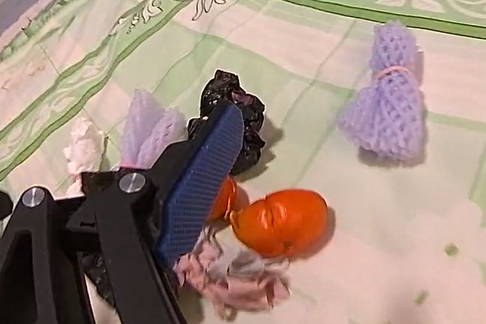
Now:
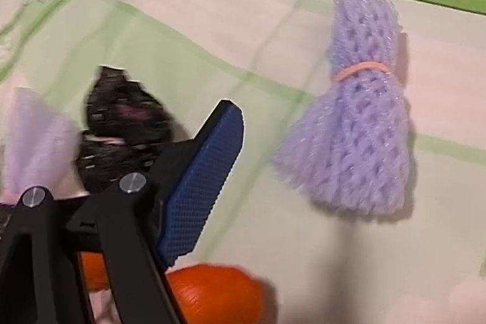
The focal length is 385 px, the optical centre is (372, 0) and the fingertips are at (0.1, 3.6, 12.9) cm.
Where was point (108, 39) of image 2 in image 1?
[198, 60]
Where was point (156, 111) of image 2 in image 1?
[256, 98]
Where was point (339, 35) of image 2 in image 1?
[377, 50]
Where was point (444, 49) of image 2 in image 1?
[447, 60]
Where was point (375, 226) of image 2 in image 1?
[401, 168]
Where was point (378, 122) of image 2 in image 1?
[402, 100]
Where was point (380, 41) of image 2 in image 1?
[404, 52]
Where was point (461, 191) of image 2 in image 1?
[457, 145]
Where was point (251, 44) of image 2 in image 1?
[314, 61]
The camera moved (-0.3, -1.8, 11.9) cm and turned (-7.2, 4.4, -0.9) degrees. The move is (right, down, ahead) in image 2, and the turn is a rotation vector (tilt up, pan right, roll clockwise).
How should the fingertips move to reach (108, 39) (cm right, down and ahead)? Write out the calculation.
Match in image 1: (198, 60)
Lens distortion: too large to triangulate
Depth by eye: about 26.6 cm
Right of the camera: about -22.2 cm
Down from the camera: about 3.2 cm
Offset = (right, down, depth) - fingertips = (-22.2, 3.2, 26.6) - (0.1, 3.6, 12.9) = (-22.3, -0.4, 13.7) cm
Between the fingers? no
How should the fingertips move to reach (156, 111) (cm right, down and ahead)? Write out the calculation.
Match in image 1: (256, 98)
Lens distortion: too large to triangulate
Depth by eye: about 17.5 cm
Right of the camera: about -11.5 cm
Down from the camera: about 5.9 cm
Offset = (right, down, depth) - fingertips = (-11.5, 5.9, 17.5) - (0.1, 3.6, 12.9) = (-11.6, 2.3, 4.6) cm
Between the fingers? no
